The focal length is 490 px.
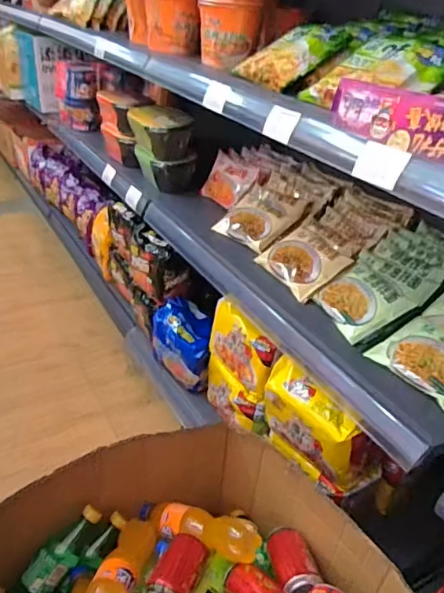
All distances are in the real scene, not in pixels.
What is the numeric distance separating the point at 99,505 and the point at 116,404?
54.4 cm

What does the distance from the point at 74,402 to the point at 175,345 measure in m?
0.39

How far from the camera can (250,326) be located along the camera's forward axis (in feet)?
3.20

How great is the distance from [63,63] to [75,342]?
1024 mm

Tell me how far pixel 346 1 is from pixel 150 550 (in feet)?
3.88

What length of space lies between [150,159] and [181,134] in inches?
3.84

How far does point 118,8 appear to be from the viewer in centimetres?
147.2

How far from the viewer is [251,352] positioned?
0.98 metres

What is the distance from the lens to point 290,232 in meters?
1.05

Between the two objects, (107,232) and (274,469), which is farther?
(107,232)

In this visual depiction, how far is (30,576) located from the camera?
0.72 meters

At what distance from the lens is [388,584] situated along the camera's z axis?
2.125 ft

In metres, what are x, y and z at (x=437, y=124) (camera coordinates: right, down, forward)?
(0.234, -0.185, 0.567)

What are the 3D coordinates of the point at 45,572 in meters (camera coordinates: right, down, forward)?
(-0.276, 0.432, 0.728)

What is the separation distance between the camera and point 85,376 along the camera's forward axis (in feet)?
4.75

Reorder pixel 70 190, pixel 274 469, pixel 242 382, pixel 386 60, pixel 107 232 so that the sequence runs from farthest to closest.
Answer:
pixel 70 190 → pixel 107 232 → pixel 242 382 → pixel 274 469 → pixel 386 60

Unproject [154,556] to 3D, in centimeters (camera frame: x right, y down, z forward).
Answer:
(-10.9, 41.8, 75.9)

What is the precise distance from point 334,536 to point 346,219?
0.62 m

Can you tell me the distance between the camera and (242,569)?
70.7 centimetres

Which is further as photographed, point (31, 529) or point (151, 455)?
point (151, 455)

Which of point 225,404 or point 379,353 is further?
point 225,404

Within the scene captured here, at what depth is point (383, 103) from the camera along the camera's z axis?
0.62 m

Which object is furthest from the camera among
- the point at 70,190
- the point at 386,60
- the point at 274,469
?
the point at 70,190
